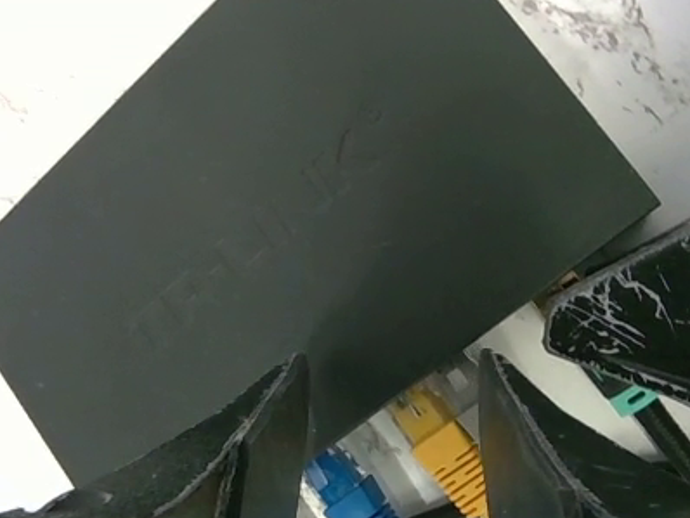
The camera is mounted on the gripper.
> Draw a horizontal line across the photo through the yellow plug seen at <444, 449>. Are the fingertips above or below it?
Above.
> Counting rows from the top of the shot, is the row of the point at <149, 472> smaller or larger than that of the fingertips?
Larger.
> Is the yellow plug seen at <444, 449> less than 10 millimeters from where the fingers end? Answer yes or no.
No.
